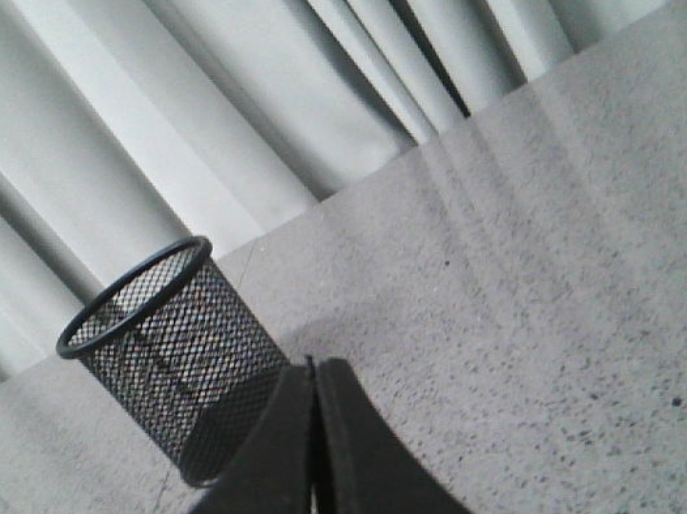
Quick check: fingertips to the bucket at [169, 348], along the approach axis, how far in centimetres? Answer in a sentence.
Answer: Along the tool axis, the bucket at [169, 348] sits beyond the tool tip by 15.2 centimetres.
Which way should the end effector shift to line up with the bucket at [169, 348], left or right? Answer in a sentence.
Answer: From the hand's current position, the bucket at [169, 348] is to the left.
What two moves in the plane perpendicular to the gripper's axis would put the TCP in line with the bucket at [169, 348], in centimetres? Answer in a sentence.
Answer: Move the gripper 6.4 centimetres to the left and 7.5 centimetres down.
